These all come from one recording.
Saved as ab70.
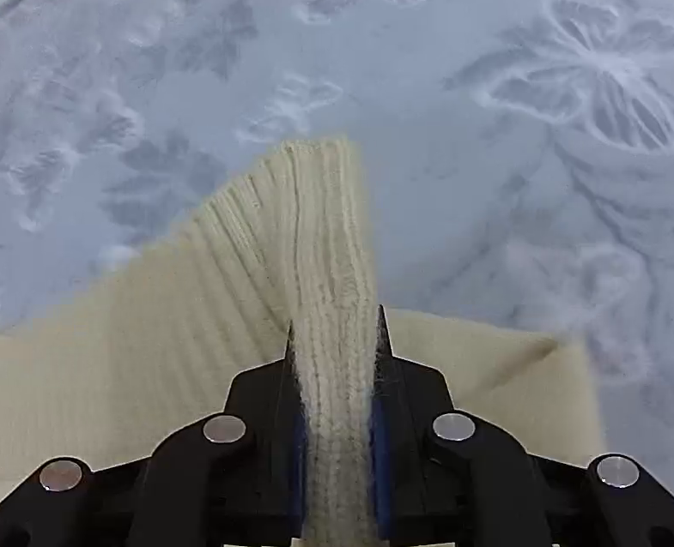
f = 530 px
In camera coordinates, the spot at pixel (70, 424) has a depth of 0.224 m.
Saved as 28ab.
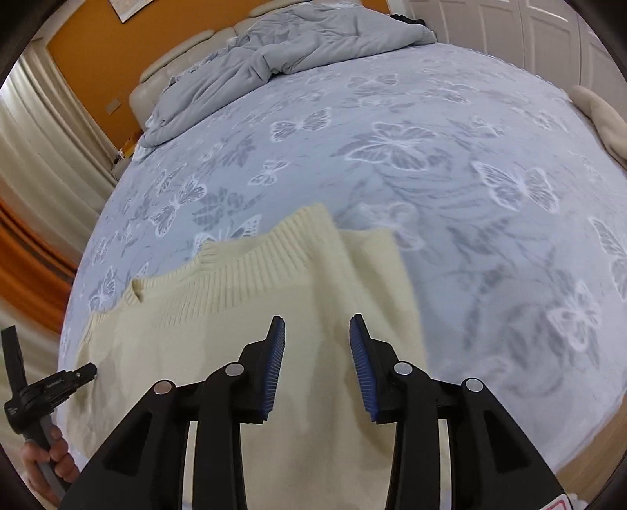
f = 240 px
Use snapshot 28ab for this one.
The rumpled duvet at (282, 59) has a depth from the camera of 0.664 m.
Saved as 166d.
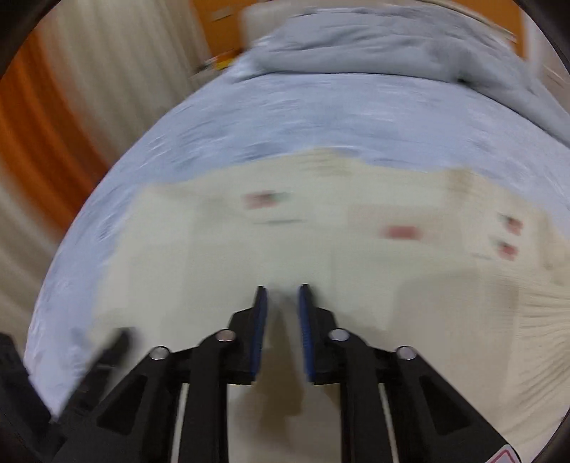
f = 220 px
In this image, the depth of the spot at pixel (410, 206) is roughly 0.159 m.
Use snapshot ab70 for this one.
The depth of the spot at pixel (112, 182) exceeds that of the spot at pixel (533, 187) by 0.120 m.
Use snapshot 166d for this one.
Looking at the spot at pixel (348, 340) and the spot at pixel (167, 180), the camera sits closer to the spot at pixel (348, 340).
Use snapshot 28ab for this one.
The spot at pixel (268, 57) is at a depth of 0.653 m.
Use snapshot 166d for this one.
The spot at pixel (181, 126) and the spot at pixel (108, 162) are 0.777 m apart.
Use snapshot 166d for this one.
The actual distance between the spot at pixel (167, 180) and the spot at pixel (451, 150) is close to 0.363 m.
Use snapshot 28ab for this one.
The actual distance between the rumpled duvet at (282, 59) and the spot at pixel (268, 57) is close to 0.057 m.
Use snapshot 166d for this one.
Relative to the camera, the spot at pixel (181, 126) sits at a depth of 0.380 m.
